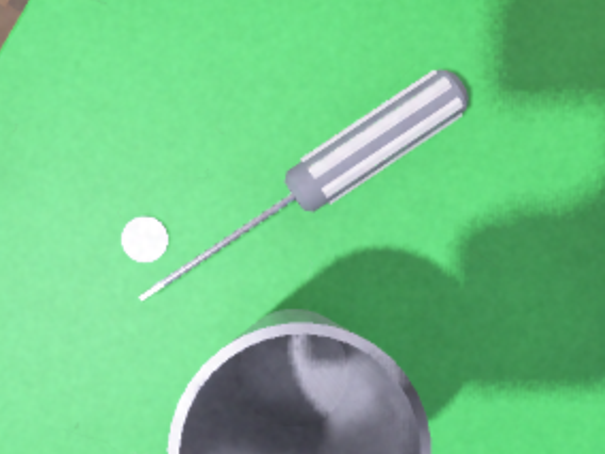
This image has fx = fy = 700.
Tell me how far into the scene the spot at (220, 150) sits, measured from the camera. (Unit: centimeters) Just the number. 28.3
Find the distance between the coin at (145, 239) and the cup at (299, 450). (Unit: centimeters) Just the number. 10.1
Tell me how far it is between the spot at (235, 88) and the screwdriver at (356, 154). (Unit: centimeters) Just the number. 5.8
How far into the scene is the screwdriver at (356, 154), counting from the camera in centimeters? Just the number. 26.5
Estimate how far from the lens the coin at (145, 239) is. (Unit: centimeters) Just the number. 28.1
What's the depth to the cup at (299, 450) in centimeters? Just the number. 26.3
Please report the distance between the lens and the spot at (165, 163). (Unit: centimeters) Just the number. 28.3
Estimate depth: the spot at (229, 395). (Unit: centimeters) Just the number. 26.0
